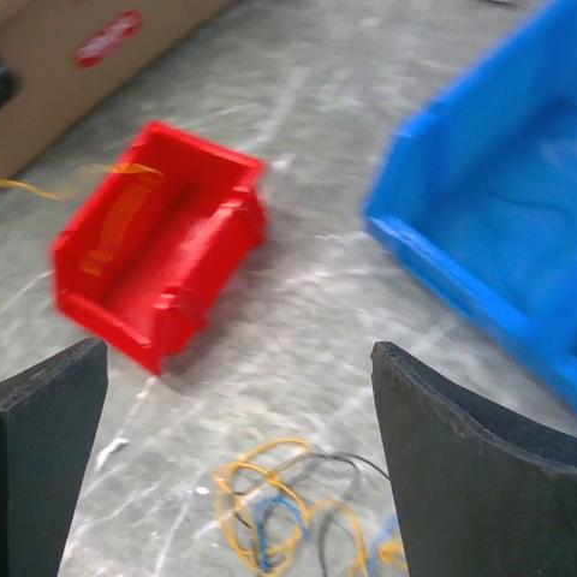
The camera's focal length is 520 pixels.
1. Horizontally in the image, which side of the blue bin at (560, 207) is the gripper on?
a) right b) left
b) left
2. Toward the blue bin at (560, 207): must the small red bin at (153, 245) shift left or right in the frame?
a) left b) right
b) right
